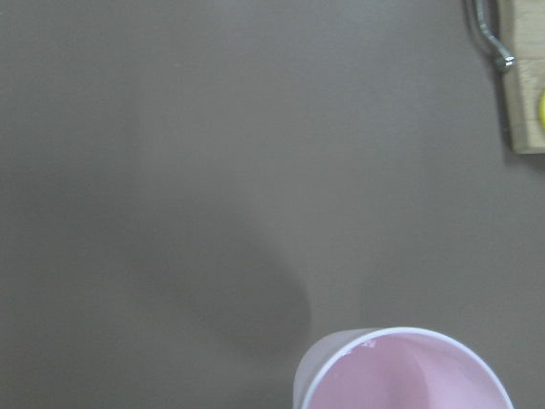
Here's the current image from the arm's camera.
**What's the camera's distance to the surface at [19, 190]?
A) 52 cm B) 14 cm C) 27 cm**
C)

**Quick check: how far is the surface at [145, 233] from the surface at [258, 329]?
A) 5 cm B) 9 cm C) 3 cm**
B)

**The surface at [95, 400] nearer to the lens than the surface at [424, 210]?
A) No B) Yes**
B)

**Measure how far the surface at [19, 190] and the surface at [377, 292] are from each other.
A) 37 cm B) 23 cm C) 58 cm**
B)

